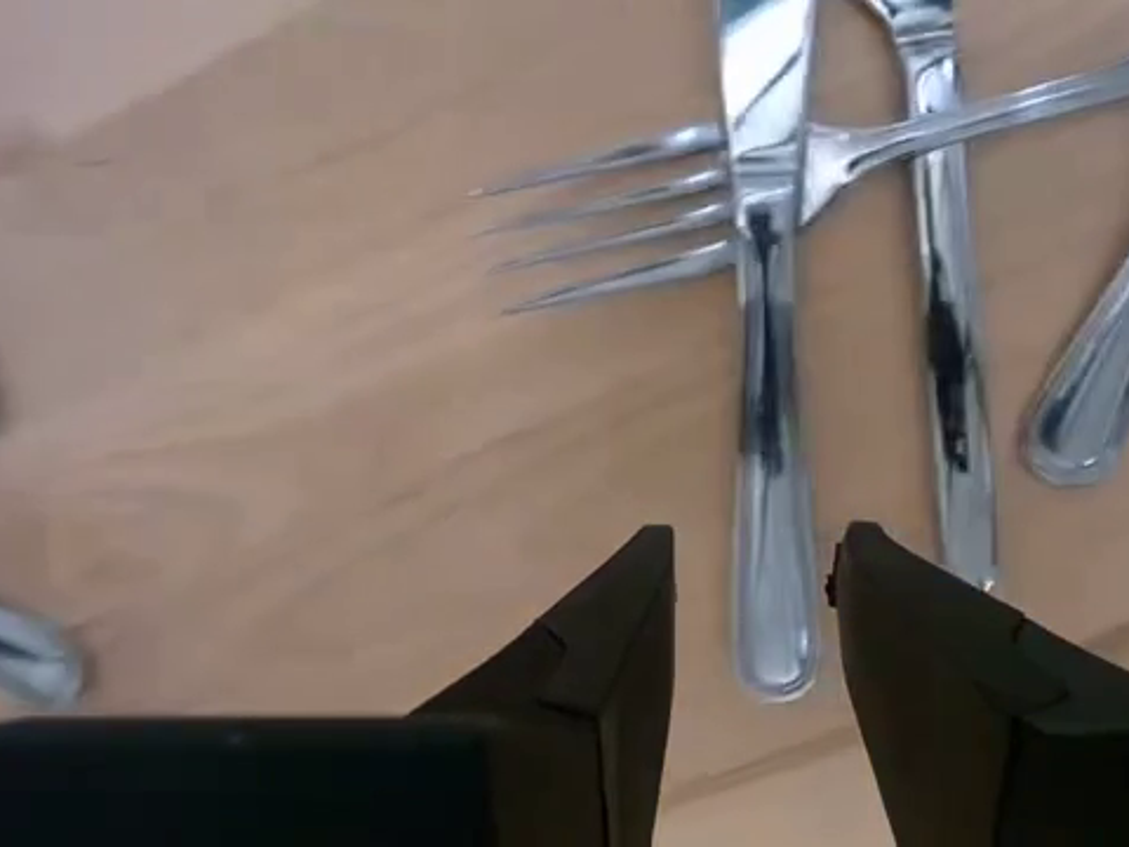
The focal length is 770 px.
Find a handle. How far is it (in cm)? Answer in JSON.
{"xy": [772, 532], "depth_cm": 16.4}
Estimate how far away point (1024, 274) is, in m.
0.153
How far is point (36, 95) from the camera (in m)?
0.153
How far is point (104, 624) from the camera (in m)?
0.178
